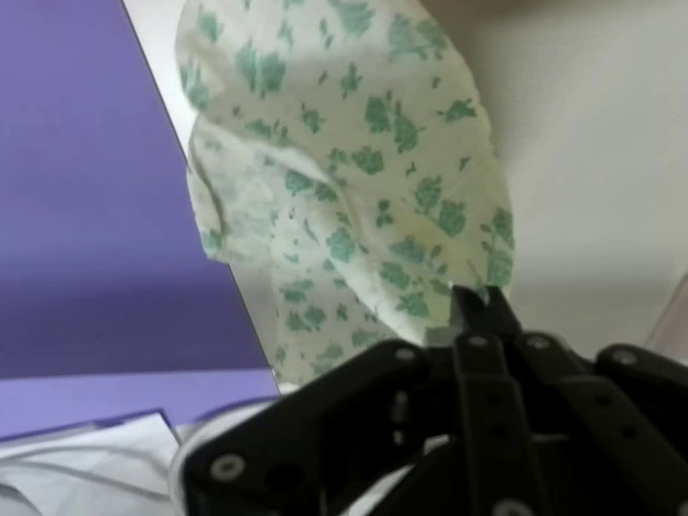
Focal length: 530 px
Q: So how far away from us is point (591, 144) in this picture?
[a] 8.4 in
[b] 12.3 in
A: b
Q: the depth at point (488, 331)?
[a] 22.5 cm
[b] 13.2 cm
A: b
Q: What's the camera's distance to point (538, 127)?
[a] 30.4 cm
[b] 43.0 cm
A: a
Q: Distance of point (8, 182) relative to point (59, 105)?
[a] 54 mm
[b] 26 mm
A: a
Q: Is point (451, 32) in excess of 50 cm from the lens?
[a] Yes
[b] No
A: b
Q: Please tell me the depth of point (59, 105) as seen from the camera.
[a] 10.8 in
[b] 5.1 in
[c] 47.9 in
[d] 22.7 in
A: a
